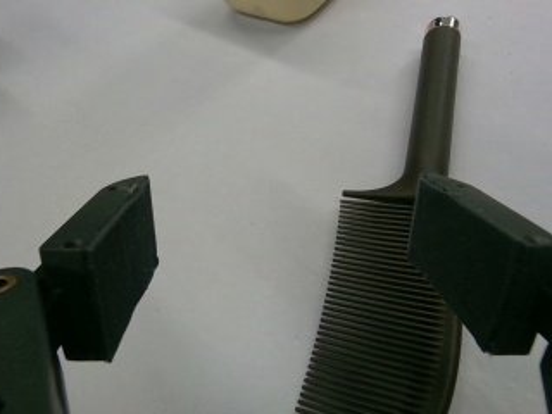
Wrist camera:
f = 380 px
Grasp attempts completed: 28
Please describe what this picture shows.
A dark comb with a long handle lies on a plain white surface between two black gripper fingers, with part of a beige object visible at the top edge.
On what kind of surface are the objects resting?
A plain white surface.
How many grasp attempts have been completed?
28 grasp attempts.
Estimate the distance from the camera to the dark comb at (399, 285). I need it in m. Number only.
0.154
